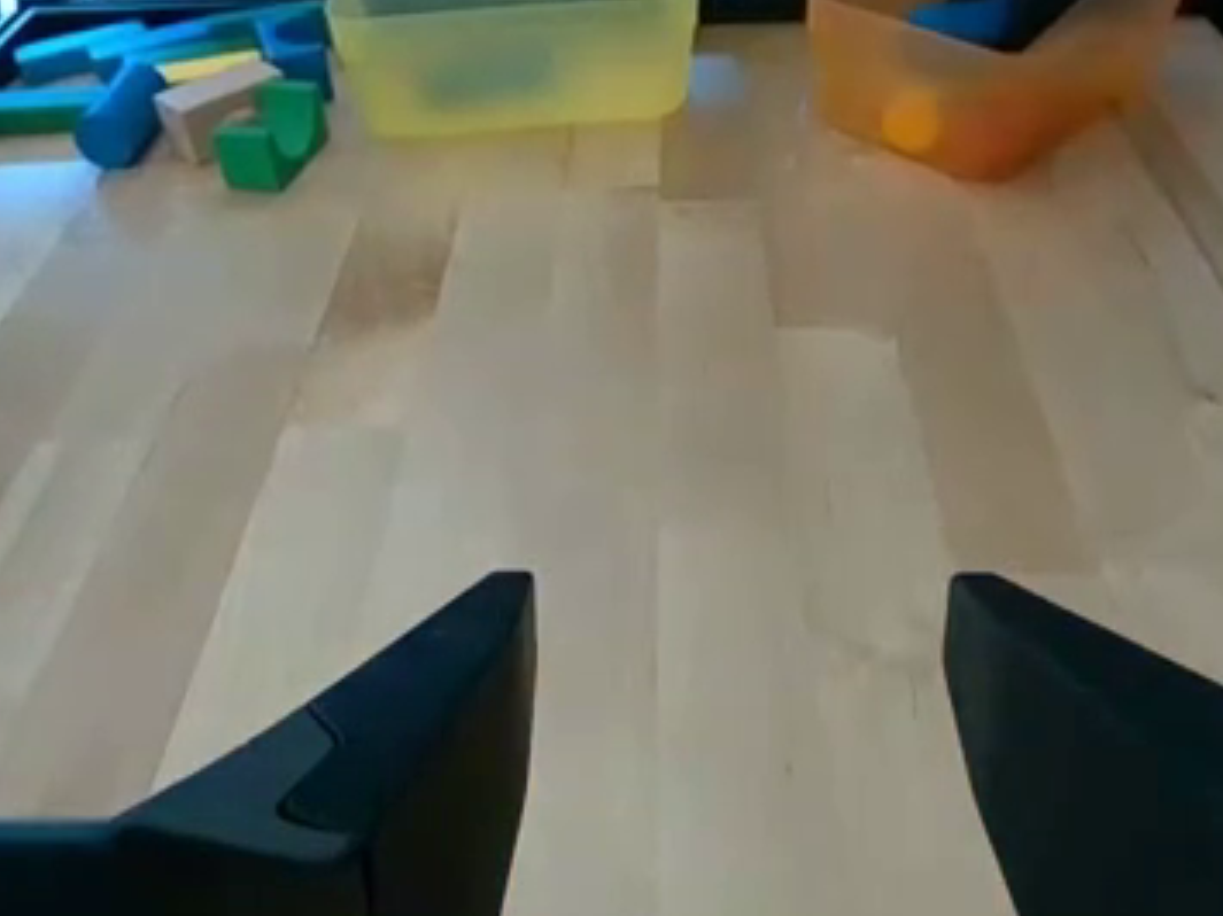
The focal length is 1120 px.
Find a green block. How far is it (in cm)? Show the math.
Location: (266, 142)
Edges: (227, 182), (319, 89)
Apparent size = sqrt((319 - 227)^2 + (182 - 89)^2) = 131 px
True size: about 6.8 cm
Depth = focal length * true size / apparent size = 1120 * 6.8 / 131 = 58.1 cm
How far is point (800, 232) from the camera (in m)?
0.500
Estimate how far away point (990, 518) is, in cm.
37.0
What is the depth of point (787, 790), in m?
0.301
